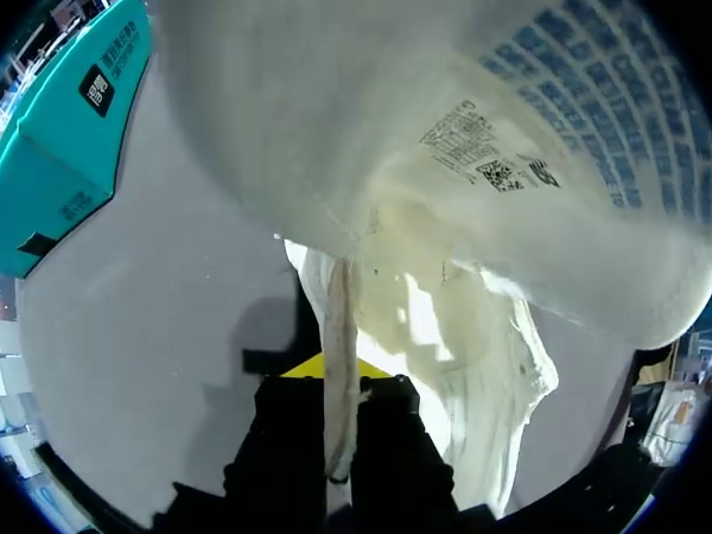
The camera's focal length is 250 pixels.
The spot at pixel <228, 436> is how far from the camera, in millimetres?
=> 136 mm
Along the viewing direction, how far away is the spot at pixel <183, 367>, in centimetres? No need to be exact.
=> 14 cm
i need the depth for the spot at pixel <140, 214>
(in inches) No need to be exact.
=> 6 in
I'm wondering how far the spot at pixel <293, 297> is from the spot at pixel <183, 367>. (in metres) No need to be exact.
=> 0.10 m
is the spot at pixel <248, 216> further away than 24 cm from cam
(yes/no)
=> No
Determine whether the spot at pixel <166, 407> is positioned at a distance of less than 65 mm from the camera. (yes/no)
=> No
